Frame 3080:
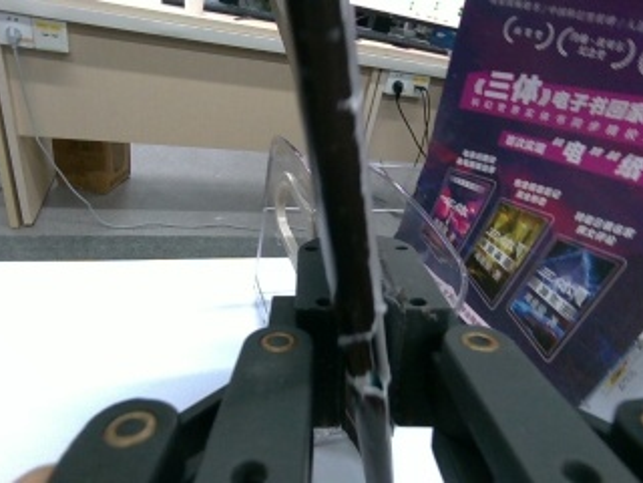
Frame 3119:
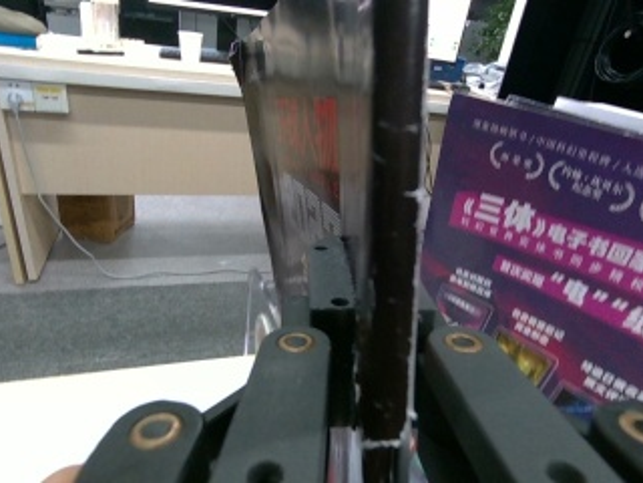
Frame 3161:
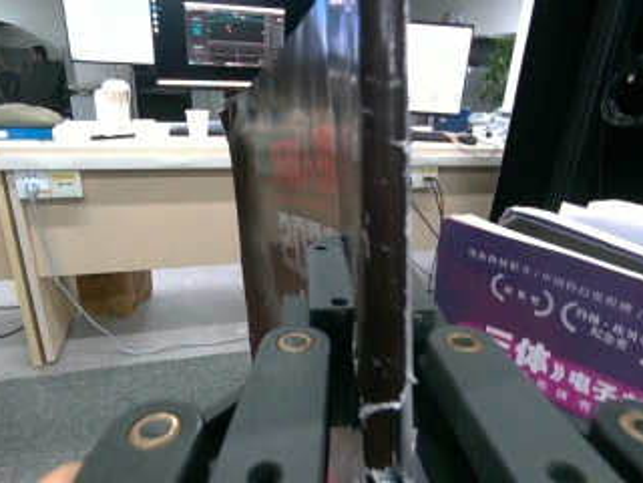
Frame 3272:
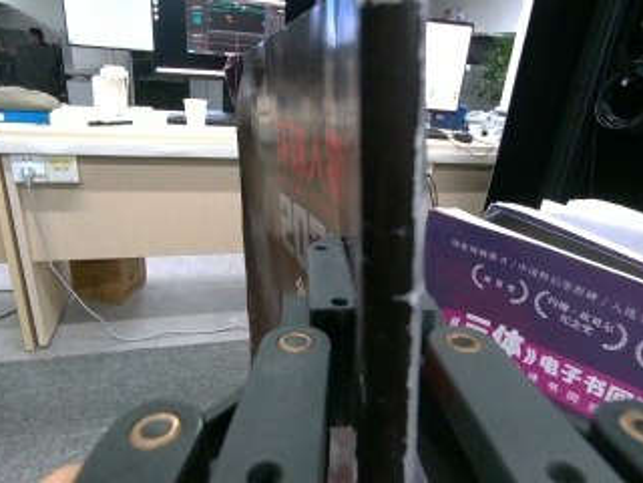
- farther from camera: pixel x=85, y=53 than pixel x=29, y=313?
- yes
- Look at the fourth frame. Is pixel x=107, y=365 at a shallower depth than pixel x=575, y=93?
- no
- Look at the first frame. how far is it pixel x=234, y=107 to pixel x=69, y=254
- 2.3 ft
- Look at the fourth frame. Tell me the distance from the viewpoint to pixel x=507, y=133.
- 4.3 ft
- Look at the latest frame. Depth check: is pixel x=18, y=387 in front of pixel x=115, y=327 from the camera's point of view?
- yes
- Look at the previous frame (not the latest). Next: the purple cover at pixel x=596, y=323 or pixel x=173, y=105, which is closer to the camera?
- the purple cover at pixel x=596, y=323
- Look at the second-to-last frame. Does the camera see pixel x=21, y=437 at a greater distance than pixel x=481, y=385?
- yes
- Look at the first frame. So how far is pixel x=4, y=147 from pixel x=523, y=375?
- 5.4 ft
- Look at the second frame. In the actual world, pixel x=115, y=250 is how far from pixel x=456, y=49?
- 5.3 ft
